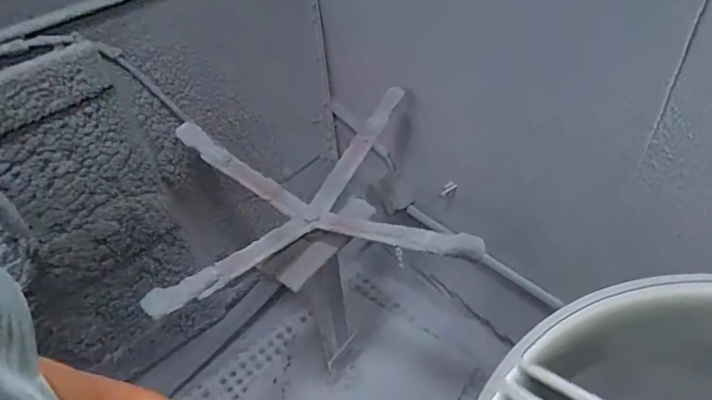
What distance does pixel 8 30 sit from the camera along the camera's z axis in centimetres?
81.5

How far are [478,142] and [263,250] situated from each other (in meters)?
0.60

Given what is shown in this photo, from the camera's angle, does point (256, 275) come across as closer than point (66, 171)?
No

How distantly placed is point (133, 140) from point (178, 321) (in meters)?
0.57

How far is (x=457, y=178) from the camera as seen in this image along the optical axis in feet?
4.20

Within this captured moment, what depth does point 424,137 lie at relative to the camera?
4.272 feet

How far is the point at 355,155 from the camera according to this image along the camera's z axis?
105.2 centimetres

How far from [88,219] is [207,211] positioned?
282mm

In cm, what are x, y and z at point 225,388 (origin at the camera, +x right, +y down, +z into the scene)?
(-37.1, 53.7, 140.6)

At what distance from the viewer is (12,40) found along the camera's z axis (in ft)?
2.77

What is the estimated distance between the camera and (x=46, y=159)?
93.5 centimetres

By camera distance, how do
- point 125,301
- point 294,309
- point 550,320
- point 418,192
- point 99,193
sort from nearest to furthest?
point 550,320
point 99,193
point 125,301
point 418,192
point 294,309

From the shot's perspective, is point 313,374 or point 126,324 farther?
point 313,374

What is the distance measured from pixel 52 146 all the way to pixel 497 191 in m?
0.97

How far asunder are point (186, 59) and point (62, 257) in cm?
49.9

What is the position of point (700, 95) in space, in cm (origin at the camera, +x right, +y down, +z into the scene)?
(49.9, -15.1, 72.8)

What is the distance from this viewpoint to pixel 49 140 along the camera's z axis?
3.013 feet

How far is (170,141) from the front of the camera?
1.11 m

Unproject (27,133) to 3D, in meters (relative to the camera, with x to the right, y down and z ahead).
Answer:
(-0.589, -0.120, 0.889)

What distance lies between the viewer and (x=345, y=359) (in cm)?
143.5

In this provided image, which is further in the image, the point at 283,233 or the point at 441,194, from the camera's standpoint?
the point at 441,194

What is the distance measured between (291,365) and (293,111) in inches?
29.71

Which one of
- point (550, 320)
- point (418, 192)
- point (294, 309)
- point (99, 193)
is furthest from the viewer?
point (294, 309)
